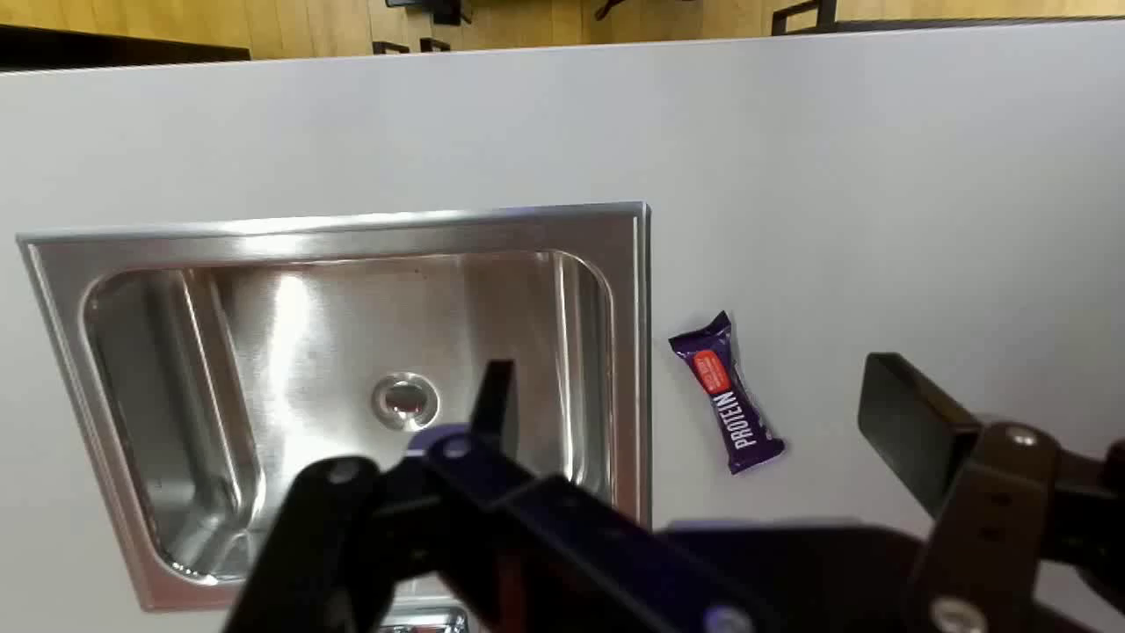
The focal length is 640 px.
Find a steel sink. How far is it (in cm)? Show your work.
Position in the image: (629, 351)
Opposite edges: (78, 424), (650, 390)
Apparent span = √((650 − 78)² + (424 − 390)²) = 573 px
Actual span ≈ 49.1 cm
Depth = focal length × actual span ÷ apparent span = 640 × 49.1 ÷ 573 = 54.8 cm
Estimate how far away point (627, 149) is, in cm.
47.7
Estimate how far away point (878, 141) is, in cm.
47.5
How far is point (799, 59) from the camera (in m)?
0.456
